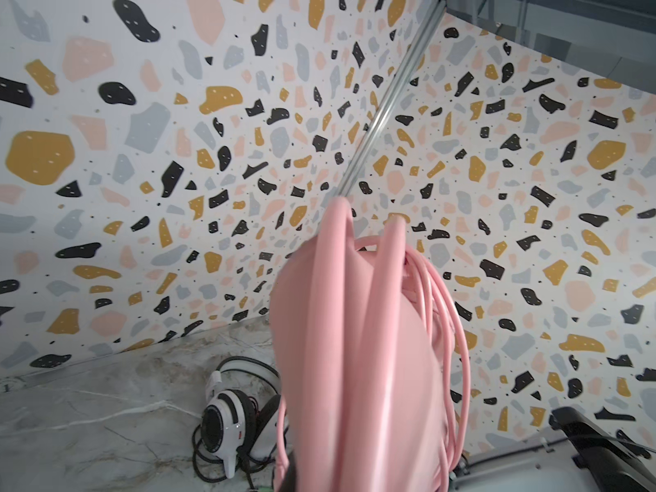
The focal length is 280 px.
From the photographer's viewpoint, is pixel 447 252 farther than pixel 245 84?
Yes

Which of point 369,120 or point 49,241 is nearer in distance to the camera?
point 49,241

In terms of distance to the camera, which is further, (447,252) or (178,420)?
(447,252)

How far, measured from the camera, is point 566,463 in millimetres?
275

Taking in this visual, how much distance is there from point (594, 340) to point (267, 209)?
0.782 m

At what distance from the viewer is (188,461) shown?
43.7 centimetres

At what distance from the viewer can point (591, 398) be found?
573mm

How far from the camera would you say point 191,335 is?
2.206 ft

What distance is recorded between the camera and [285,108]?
561 millimetres

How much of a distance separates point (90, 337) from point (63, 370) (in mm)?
58

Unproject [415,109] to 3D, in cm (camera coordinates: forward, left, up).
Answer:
(76.6, -24.2, 34.8)

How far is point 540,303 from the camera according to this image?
0.628m

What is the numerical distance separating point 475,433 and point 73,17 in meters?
1.001

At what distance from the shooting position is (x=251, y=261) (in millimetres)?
725

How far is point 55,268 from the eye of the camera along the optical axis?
408mm

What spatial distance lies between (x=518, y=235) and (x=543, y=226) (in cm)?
5.4

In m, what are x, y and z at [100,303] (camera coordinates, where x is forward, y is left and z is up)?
(0.482, 0.390, -0.092)
